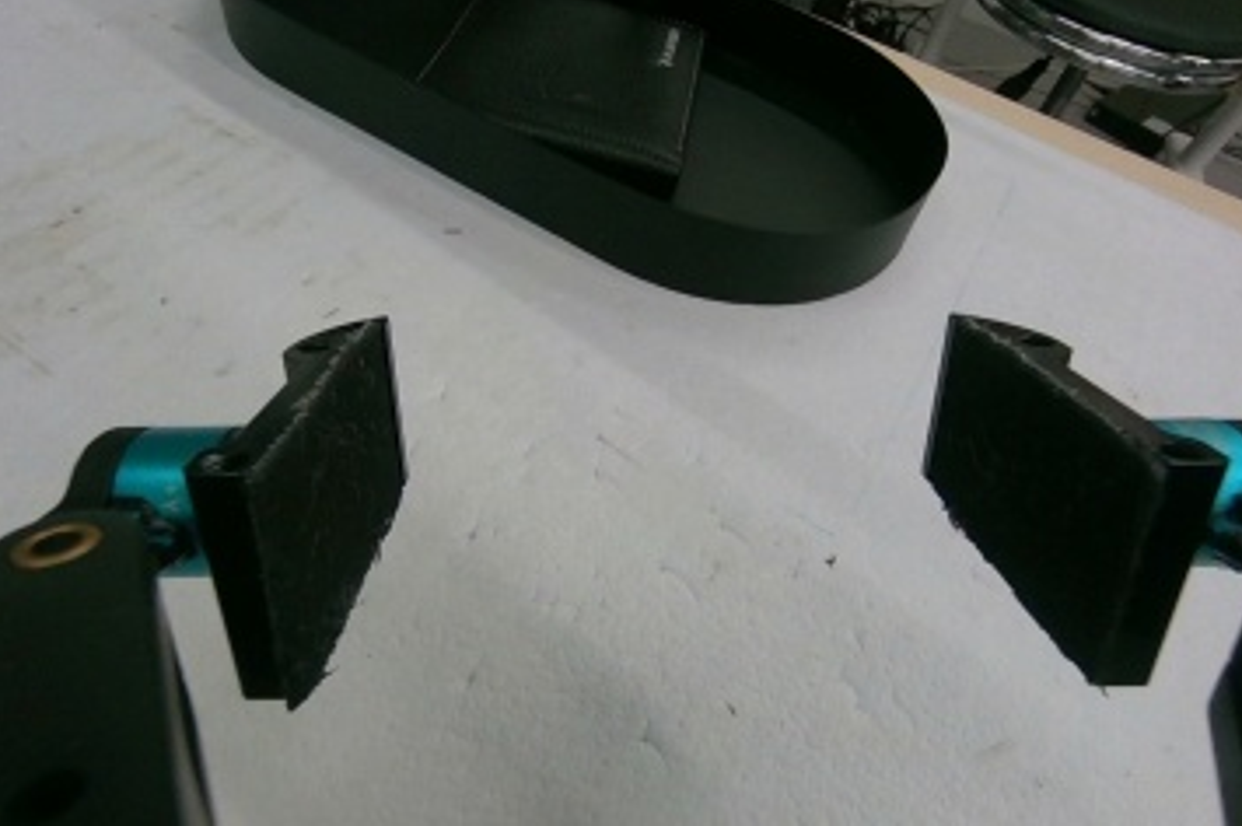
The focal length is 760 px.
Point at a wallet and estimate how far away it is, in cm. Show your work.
Pixel: (572, 68)
Opposite edges: (452, 35), (691, 103)
Apparent size = sqrt((691 - 452)^2 + (103 - 35)^2) = 248 px
Real size: about 9.2 cm
Distance from the camera = focal length * real size / apparent size = 760 * 9.2 / 248 = 28.2 cm
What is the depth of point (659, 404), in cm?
20.8
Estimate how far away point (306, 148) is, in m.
0.255
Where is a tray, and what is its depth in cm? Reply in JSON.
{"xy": [774, 250], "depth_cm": 22.0}
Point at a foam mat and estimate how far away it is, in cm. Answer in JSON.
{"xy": [652, 565], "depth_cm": 17.7}
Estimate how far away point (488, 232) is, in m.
0.241
